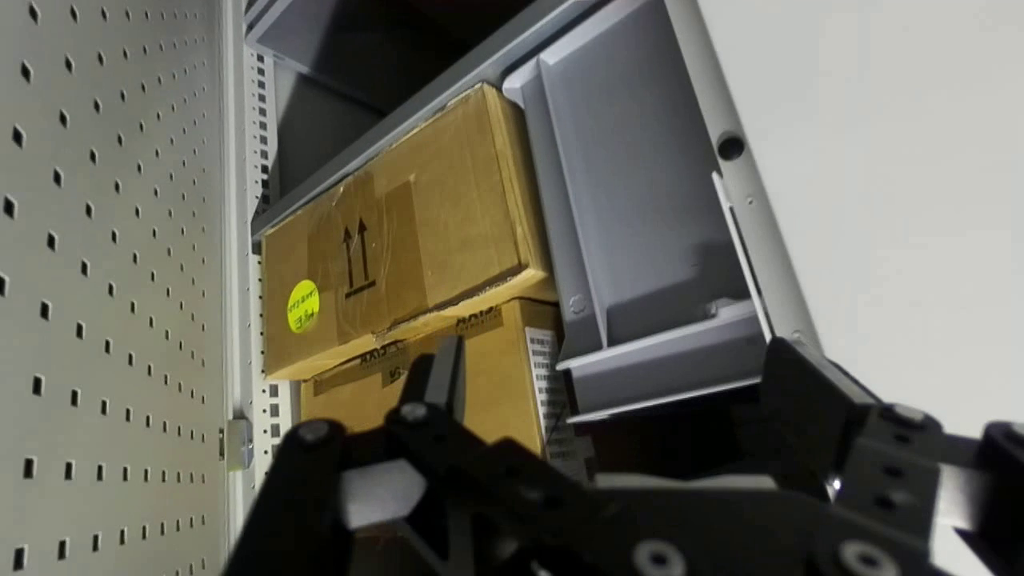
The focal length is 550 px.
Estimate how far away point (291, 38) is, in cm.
89.4
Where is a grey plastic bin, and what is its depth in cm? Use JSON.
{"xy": [641, 160], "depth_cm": 40.7}
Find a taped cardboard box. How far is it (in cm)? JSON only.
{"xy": [455, 217], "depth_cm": 50.8}
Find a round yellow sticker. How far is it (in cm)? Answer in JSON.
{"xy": [302, 305], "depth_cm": 64.0}
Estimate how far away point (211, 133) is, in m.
0.697
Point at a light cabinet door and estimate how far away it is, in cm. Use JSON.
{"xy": [895, 175], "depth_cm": 25.6}
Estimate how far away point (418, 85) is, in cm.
113.0
